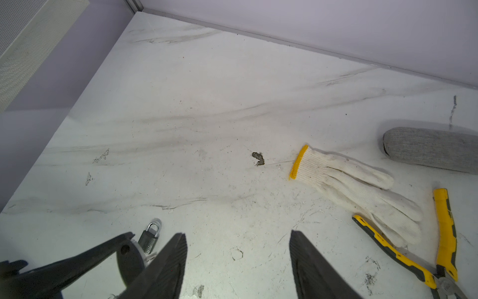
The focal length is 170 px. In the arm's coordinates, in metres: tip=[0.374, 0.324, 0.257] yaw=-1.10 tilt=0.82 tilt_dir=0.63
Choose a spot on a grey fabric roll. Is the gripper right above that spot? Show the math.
Grey fabric roll: pixel (415, 145)
Spot straight below the gripper: (255, 218)
Offset right in the picture ~ 0.270 m
Offset up in the picture ~ 0.106 m
Picture right, in the arm's axes = (cos(yaw), sin(yaw)) = (cos(-1.10), sin(-1.10)) = (0.454, -0.891)
Picture up, in the arm's axes = (-sin(yaw), cos(yaw)) = (0.891, 0.454)
Move = offset right * picture right + offset up * picture up = 0.270 * (0.454, -0.891) + 0.106 * (0.891, 0.454) = (0.217, -0.192) m
Target = tip + move = (0.374, 0.324) + (0.217, -0.192) = (0.591, 0.132) m
Distance to move = sqrt(0.217**2 + (-0.192)**2) = 0.290 m
Lined up (within 0.02 m)? 0.290 >= 0.02, so no
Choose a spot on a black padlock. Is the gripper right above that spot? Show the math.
Black padlock: pixel (148, 239)
Spot straight below the gripper: (255, 218)
Offset right in the picture ~ -0.204 m
Offset up in the picture ~ -0.034 m
Picture right, in the arm's axes = (cos(yaw), sin(yaw)) = (cos(-1.10), sin(-1.10)) = (0.454, -0.891)
Picture up, in the arm's axes = (-sin(yaw), cos(yaw)) = (0.891, 0.454)
Move = offset right * picture right + offset up * picture up = -0.204 * (0.454, -0.891) + (-0.034) * (0.891, 0.454) = (-0.123, 0.166) m
Target = tip + move = (0.374, 0.324) + (-0.123, 0.166) = (0.251, 0.490) m
Distance to move = sqrt((-0.123)**2 + 0.166**2) = 0.207 m
Lined up (within 0.02 m)? 0.207 >= 0.02, so no
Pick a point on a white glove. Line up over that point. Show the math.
White glove: pixel (339, 176)
Spot straight below the gripper: (255, 218)
Offset right in the picture ~ 0.153 m
Offset up in the picture ~ 0.067 m
Picture right, in the arm's axes = (cos(yaw), sin(yaw)) = (cos(-1.10), sin(-1.10)) = (0.454, -0.891)
Picture up, in the arm's axes = (-sin(yaw), cos(yaw)) = (0.891, 0.454)
Move = offset right * picture right + offset up * picture up = 0.153 * (0.454, -0.891) + 0.067 * (0.891, 0.454) = (0.129, -0.106) m
Target = tip + move = (0.374, 0.324) + (0.129, -0.106) = (0.503, 0.218) m
Distance to move = sqrt(0.129**2 + (-0.106)**2) = 0.167 m
Lined up before moving (within 0.02 m)? 0.167 >= 0.02, so no
